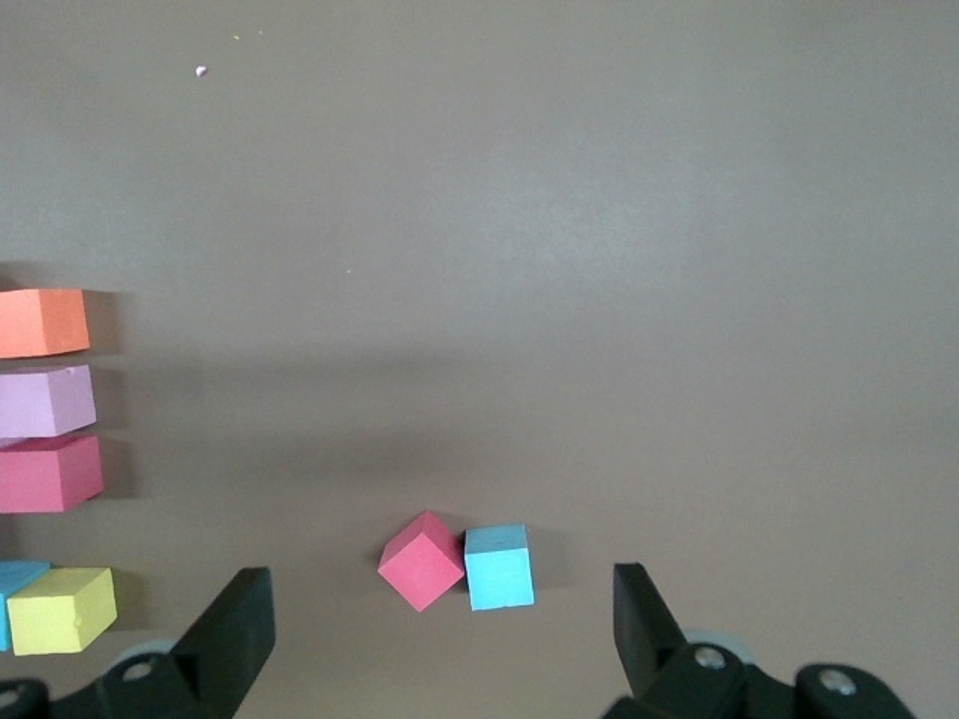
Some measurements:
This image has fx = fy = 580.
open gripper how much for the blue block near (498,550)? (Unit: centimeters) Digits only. 6.0
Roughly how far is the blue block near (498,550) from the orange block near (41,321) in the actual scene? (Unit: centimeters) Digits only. 46.4
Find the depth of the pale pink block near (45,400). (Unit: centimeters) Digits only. 52.1
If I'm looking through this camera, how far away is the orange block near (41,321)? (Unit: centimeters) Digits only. 50.9
